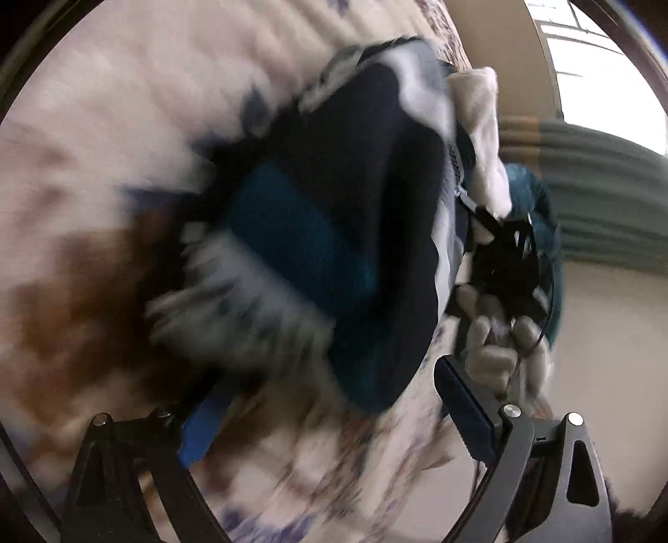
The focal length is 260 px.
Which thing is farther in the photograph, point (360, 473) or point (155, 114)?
point (360, 473)

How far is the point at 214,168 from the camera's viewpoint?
89mm

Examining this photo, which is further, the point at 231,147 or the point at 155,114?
the point at 231,147

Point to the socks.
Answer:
[334,234]

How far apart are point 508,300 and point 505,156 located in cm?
125.3

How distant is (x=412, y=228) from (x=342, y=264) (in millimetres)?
31

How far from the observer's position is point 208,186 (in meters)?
0.089

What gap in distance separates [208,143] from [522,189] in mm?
787

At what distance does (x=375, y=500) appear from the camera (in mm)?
309

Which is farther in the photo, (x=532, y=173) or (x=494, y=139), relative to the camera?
(x=532, y=173)

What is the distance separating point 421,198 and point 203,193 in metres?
0.086

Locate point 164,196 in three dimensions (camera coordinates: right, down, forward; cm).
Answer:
(-6.5, -3.2, 7.6)

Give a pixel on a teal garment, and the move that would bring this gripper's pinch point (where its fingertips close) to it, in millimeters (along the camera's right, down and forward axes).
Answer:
[539,217], offset (672, -254, 507)

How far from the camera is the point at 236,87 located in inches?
3.31

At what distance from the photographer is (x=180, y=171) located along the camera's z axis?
0.077 m

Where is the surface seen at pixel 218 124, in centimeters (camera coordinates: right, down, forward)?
(-5.0, -6.7, 8.5)

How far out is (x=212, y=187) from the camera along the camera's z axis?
8.9cm

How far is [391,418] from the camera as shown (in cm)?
28.5

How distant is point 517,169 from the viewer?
0.624 metres
